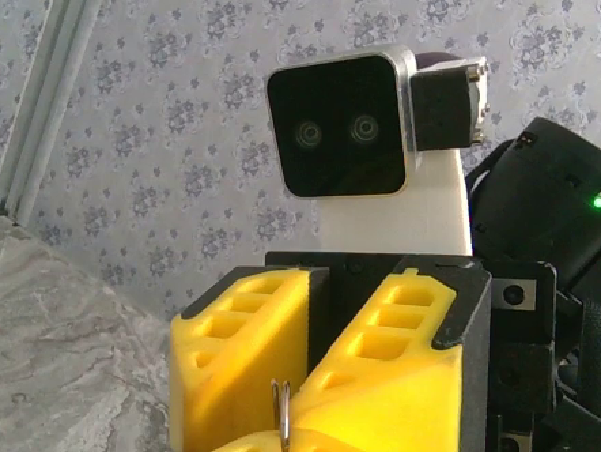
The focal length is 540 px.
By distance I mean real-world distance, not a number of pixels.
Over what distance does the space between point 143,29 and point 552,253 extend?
63.2 cm

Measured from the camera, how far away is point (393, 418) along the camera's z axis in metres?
0.097

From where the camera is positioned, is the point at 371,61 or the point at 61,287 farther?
the point at 61,287

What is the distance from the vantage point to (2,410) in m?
0.427

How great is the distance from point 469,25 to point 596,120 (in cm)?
17.2

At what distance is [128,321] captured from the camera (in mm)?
631

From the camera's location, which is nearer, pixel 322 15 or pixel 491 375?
pixel 491 375

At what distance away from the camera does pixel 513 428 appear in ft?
0.522

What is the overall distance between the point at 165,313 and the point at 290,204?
0.249 m

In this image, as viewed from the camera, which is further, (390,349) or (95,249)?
(95,249)

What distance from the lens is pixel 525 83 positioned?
0.609 metres

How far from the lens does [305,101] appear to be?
0.165 meters

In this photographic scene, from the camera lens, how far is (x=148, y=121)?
72.1 cm

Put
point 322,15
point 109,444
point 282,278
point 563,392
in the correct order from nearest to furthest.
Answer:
point 282,278 < point 563,392 < point 109,444 < point 322,15

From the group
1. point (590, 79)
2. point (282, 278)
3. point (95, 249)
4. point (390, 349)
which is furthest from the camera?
point (95, 249)

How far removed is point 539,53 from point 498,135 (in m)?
0.093

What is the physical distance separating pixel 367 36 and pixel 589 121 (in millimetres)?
262

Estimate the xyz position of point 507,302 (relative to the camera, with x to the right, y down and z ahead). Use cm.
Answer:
(6.1, 2.3, 15.9)

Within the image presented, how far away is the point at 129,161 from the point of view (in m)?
0.737

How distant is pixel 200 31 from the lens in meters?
0.685

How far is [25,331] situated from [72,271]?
0.504ft

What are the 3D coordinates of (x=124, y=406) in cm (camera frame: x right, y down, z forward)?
(-17.2, 17.6, 50.2)

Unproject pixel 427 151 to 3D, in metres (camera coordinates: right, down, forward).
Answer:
(0.038, -0.022, 0.163)
